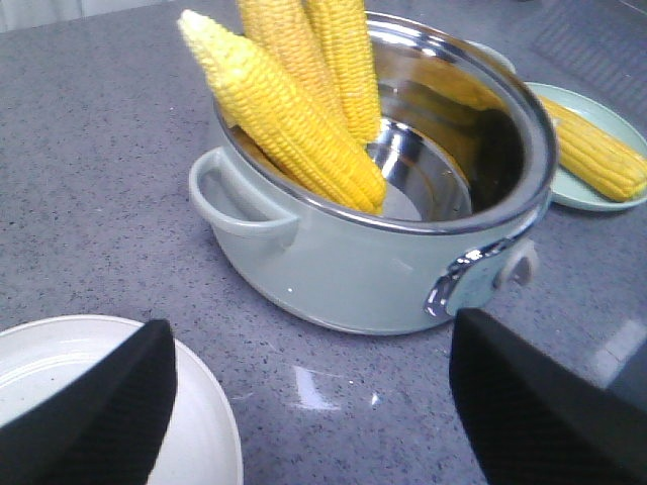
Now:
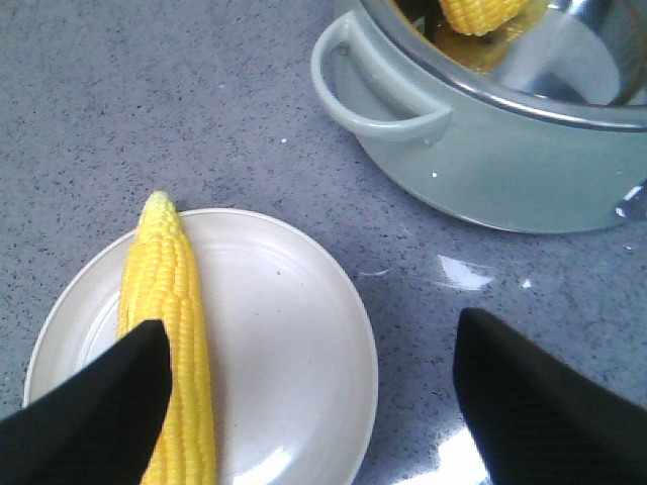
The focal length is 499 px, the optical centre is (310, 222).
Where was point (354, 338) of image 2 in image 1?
[215, 437]
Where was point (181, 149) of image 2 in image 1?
[51, 262]
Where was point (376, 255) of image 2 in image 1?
[241, 359]
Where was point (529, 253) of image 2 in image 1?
[371, 356]
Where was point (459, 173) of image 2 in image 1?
[309, 275]
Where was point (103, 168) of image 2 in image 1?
out of view
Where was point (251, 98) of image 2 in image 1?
[128, 221]
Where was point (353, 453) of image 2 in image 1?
out of view
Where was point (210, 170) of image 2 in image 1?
[81, 281]
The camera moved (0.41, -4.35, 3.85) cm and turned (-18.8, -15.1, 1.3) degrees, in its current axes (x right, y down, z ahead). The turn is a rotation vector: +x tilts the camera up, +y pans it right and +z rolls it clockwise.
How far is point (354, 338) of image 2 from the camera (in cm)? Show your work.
In image 1: (215, 437)
Lens distortion: small
With the camera's turn undone = (215, 437) rotated by (18.8, 15.1, -1.3) degrees = (354, 260)
Disparity in y = 260 - 338 = -78 px
Pixels from centre = 260 - 222 = 38 px
Depth = (focal length · move down - pixels from centre · move ahead) / disparity = (499 · (-4.35) - 38 · 3.85) / (-78) = (-2170.65 - 146.3) / (-78) = -2316.95 / (-78) = 29.7 cm
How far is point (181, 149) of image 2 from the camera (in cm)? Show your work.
In image 1: (51, 262)
Lens distortion: small
With the camera's turn undone = (51, 262) rotated by (18.8, 15.1, -1.3) degrees = (197, 103)
Disparity in y = 103 - 149 = -46 px
Pixels from centre = 103 - 222 = -119 px
Depth = (focal length · move down - pixels from centre · move ahead) / disparity = (499 · (-4.35) - (-119) · 3.85) / (-46) = (-2170.65 - (-458.15)) / (-46) = -1712.5 / (-46) = 37.2 cm
